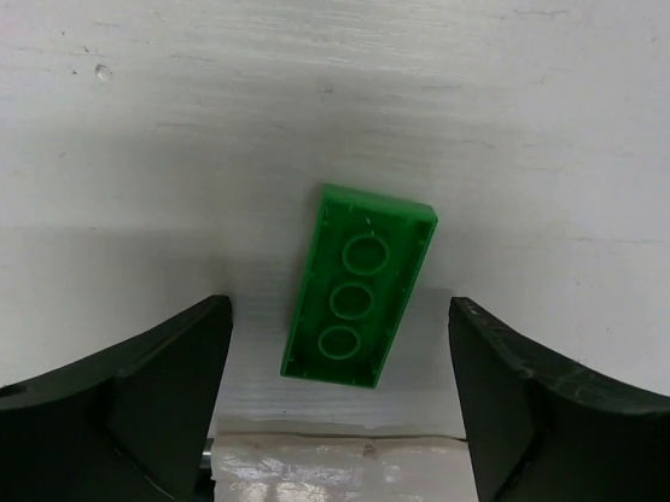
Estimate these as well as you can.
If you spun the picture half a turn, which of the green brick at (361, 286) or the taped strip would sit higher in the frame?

the taped strip

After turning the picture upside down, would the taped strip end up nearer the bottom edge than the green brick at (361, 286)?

no

